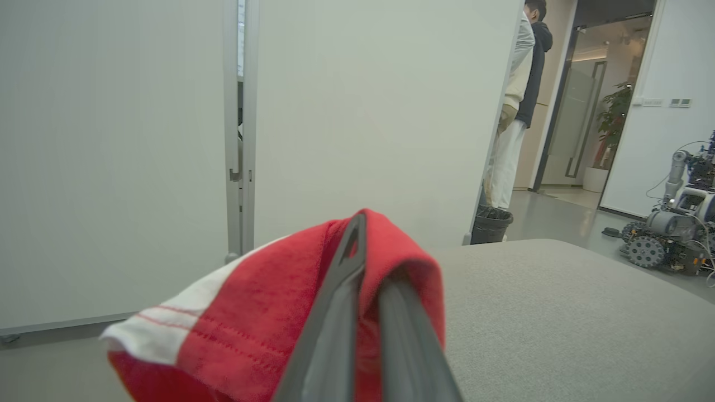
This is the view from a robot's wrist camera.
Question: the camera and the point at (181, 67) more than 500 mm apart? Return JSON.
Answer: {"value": true}

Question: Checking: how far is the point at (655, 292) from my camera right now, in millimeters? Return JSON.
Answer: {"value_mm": 612}

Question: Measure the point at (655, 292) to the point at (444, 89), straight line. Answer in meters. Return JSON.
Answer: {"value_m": 0.834}

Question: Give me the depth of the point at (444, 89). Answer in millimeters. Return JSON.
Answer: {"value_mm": 1007}

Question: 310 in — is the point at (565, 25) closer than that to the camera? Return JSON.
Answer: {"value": true}

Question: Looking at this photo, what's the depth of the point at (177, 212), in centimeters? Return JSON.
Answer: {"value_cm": 75.4}

